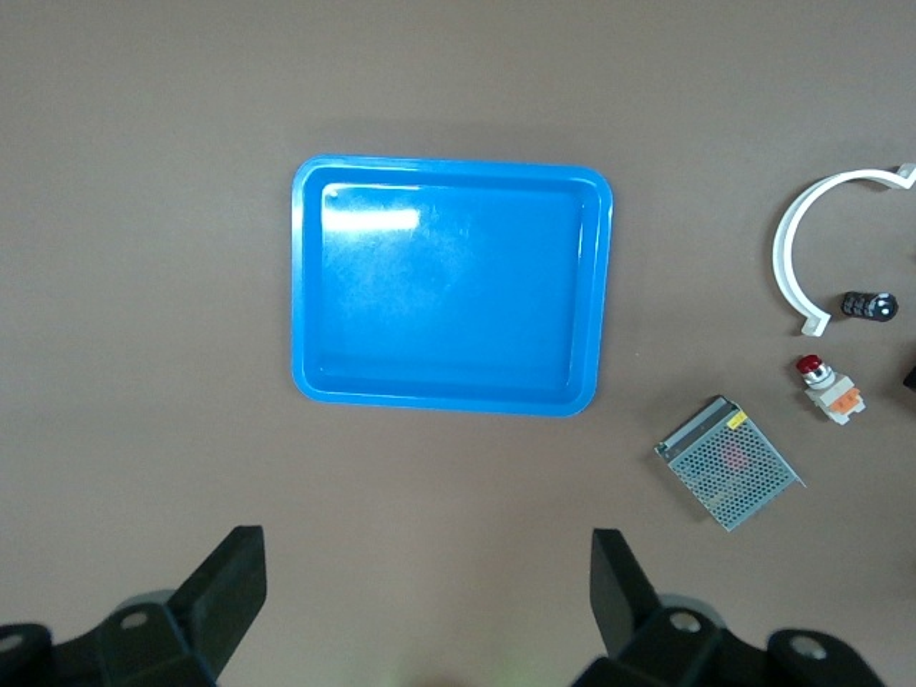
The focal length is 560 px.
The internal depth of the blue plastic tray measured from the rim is 2.9 centimetres.
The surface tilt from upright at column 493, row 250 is 90 degrees.
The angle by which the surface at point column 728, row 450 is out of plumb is 86 degrees.
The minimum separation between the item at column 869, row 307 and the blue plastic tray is 26.7 centimetres.
